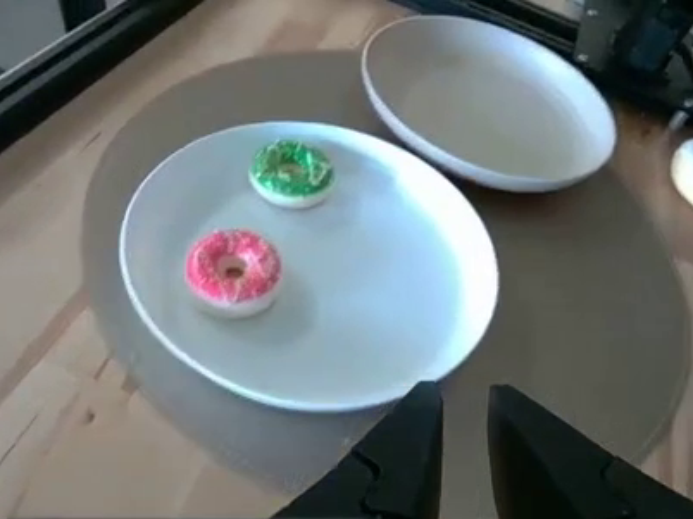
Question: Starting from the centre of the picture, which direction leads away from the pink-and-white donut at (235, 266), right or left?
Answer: right

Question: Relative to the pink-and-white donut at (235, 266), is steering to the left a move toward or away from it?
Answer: toward

